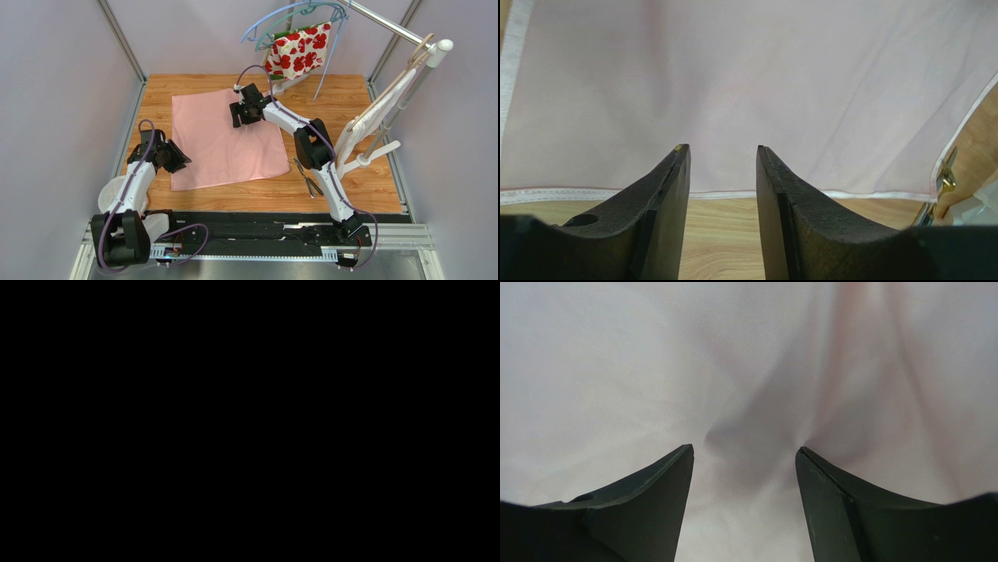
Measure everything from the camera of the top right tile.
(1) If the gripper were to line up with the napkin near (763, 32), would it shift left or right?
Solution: right
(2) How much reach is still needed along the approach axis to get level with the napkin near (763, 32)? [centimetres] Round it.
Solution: 10 centimeters
